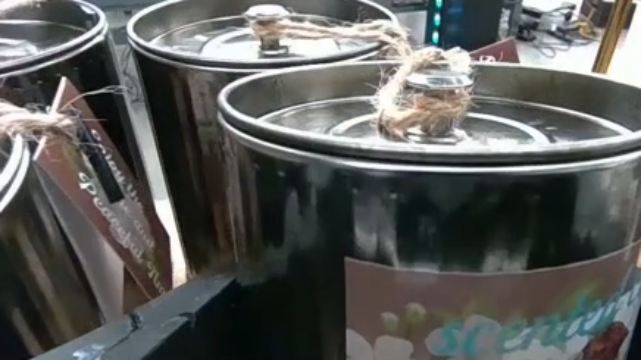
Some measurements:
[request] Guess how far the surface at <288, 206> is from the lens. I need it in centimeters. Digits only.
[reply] 6.5
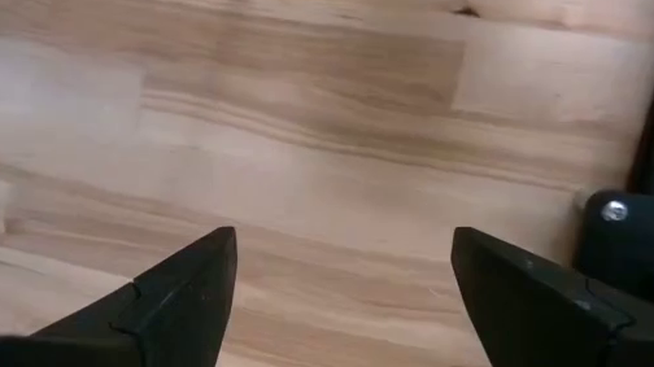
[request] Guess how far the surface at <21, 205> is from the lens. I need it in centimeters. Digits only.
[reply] 26.2
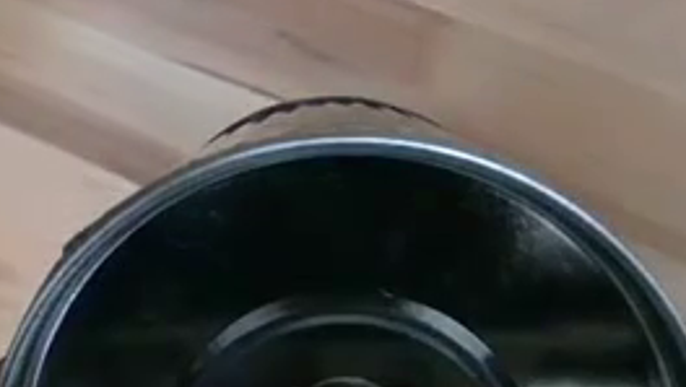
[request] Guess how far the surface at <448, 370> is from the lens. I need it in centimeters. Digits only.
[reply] 8.7
